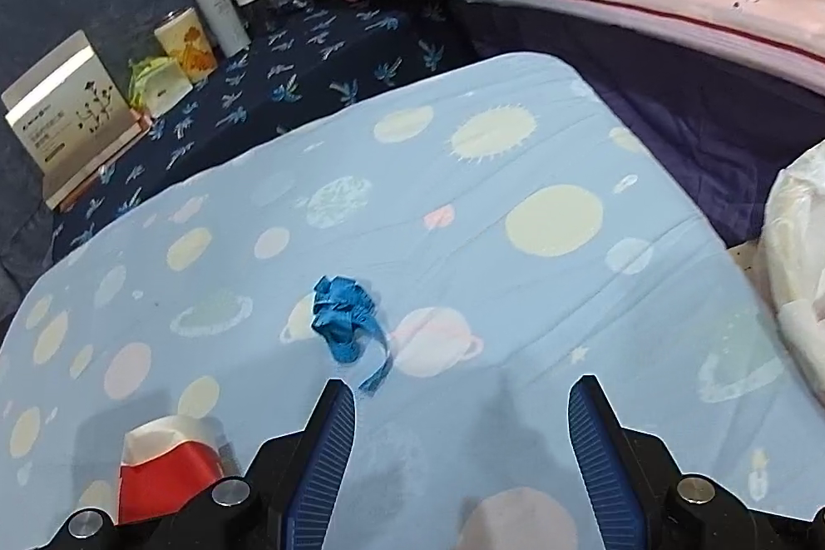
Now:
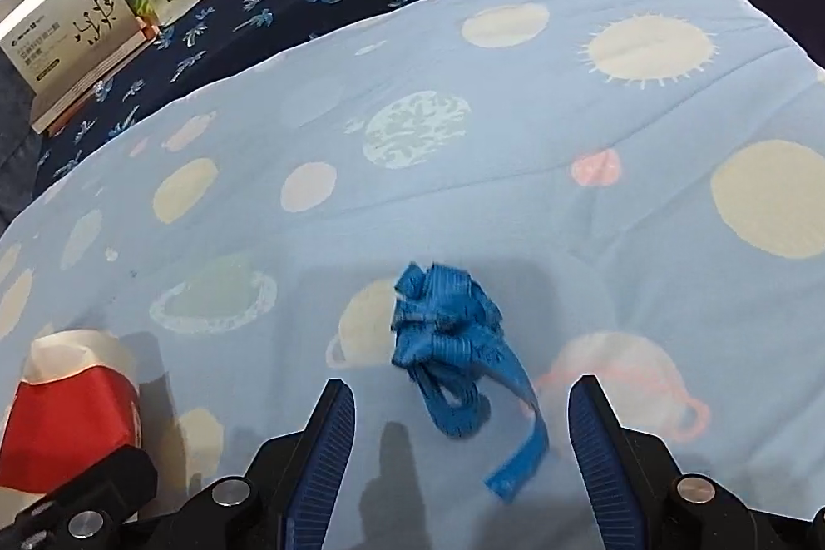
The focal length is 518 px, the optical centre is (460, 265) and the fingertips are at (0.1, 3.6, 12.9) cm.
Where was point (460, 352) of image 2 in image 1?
[347, 319]
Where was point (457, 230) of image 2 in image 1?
[356, 260]
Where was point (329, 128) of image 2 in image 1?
[285, 205]
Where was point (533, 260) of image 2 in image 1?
[394, 273]
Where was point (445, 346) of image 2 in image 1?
[339, 316]
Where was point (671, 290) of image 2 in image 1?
[470, 282]
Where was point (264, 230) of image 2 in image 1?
[244, 271]
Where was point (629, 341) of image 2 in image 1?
[441, 311]
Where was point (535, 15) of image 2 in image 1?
[424, 115]
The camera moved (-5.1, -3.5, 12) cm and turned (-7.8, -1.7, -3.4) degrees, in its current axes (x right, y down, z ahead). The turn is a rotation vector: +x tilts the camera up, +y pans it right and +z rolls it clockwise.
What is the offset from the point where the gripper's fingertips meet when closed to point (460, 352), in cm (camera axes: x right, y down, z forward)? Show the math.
In image 1: (347, 319)
Lens distortion: small
With the camera's turn undone = (347, 319) rotated by (7.8, 1.7, 3.4) degrees = (363, 242)
Parallax in y = 242 − 352 = -110 px
Pixels from centre = 242 − 265 = -23 px
Depth = (focal length × move down − pixels from centre × move ahead) / parallax = (518 × (-3.5) − (-23) × 12) / (-110) = (-1813 − (-276)) / (-110) = -1537 / (-110) = 14.0 cm
Right of the camera = (x − centre x) × depth / focal length = (460 − 460) × 14.0 / 518 = 0.0 cm
Down from the camera = (y − centre y) × depth / focal length = (352 − 265) × 14.0 / 518 = 2.4 cm
Offset = (right, down, depth) − fingertips = (0.0, 2.4, 14.0) − (0.1, 3.6, 12.9) = (-0.1, -1.2, 1.1) cm
If I closed now, would that point be between the fingertips? maybe
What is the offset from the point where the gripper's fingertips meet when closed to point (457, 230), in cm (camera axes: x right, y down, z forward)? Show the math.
In image 1: (356, 260)
Lens distortion: small
With the camera's turn undone = (356, 260) rotated by (7.8, 1.7, 3.4) degrees = (373, 183)
Parallax in x = 373 − 457 = -84 px
Pixels from centre = 373 − 460 = -87 px
Depth = (focal length × move right − pixels from centre × move ahead) / parallax = (518 × (-5.1) − (-87) × 12) / (-84) = (-2641.8 − (-1044)) / (-84) = -1597.8 / (-84) = 19.0 cm
Right of the camera = (x − centre x) × depth / focal length = (457 − 460) × 19.0 / 518 = -0.1 cm
Down from the camera = (y − centre y) × depth / focal length = (230 − 265) × 19.0 / 518 = -1.3 cm
Offset = (right, down, depth) − fingertips = (-0.1, -1.3, 19.0) − (0.1, 3.6, 12.9) = (-0.2, -4.9, 6.1) cm
If I closed now, would that point be between the fingertips? no
